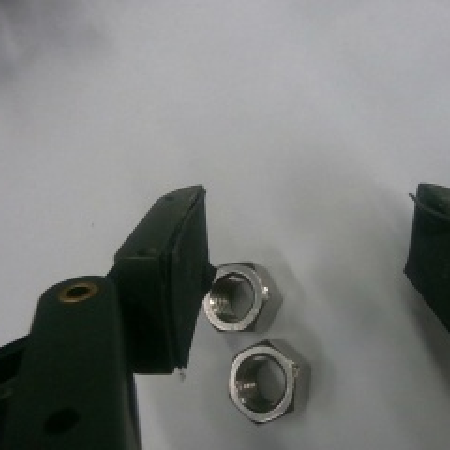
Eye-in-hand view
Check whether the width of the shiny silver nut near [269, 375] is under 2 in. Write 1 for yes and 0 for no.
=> 1
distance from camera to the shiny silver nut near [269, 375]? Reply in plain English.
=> The distance between the lens and the shiny silver nut near [269, 375] is 12.0 cm.
